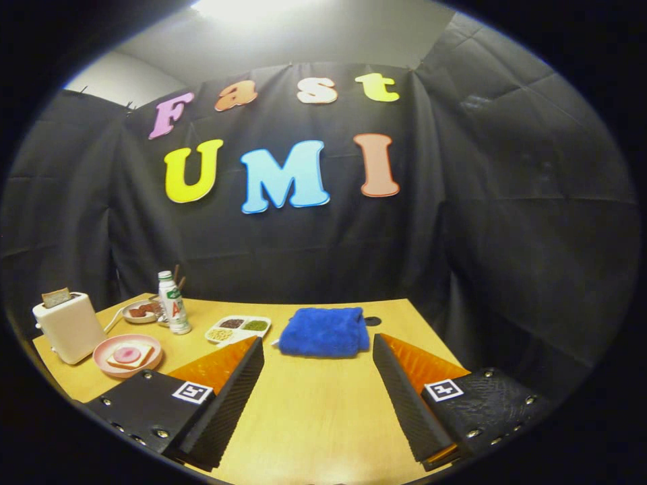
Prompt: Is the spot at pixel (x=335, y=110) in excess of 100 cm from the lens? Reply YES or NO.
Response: NO.

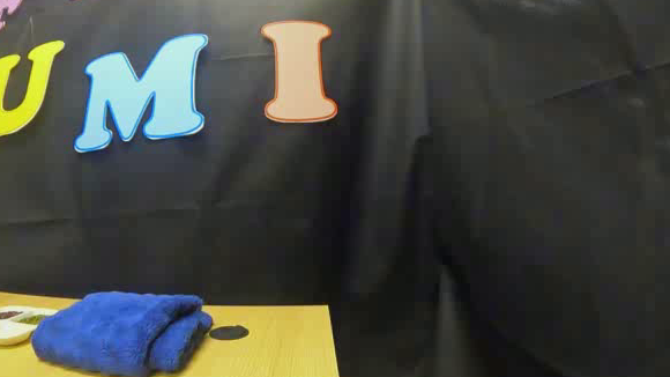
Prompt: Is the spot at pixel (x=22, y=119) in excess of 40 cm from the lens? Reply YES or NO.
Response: YES.

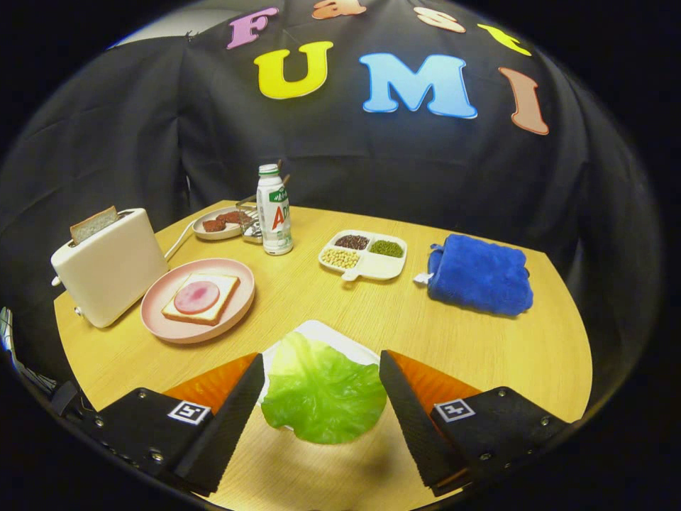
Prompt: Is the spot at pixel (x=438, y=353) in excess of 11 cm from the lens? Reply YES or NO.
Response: YES.

